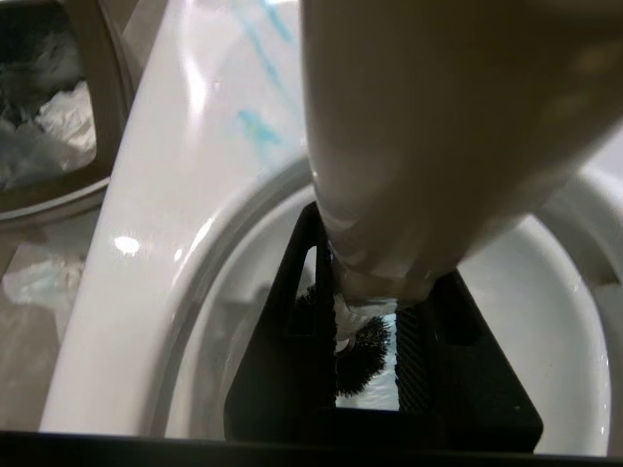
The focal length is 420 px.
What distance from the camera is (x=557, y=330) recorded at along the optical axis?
0.311 m

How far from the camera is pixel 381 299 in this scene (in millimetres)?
98

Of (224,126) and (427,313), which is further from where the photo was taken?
(224,126)

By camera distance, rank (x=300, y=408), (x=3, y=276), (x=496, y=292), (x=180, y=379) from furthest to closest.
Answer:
(x=3, y=276) > (x=496, y=292) > (x=180, y=379) > (x=300, y=408)

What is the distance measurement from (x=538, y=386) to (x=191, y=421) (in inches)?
10.19

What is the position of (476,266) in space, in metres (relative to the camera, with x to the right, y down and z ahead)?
(0.141, 0.028, 0.356)

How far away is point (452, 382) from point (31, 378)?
712mm

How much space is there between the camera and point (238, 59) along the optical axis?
23.3 cm

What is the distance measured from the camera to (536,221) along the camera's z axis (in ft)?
0.948

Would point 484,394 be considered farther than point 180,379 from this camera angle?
No

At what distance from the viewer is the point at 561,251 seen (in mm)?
296

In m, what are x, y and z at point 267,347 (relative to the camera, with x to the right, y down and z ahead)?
(-0.009, 0.022, 0.080)

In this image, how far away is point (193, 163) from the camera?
22.4cm

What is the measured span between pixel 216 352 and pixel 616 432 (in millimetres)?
273

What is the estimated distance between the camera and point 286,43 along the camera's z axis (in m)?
0.236

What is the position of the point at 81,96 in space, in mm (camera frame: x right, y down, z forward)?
(-268, -160, 490)

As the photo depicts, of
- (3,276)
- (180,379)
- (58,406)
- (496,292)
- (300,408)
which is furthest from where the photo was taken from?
(3,276)

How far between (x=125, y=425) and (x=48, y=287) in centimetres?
52.1

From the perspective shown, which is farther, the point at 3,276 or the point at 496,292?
the point at 3,276

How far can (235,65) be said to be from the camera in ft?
0.763

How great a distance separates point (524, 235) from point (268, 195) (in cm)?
19.0

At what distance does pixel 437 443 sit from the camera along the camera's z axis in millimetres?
65

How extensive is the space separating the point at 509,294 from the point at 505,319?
0.92 inches
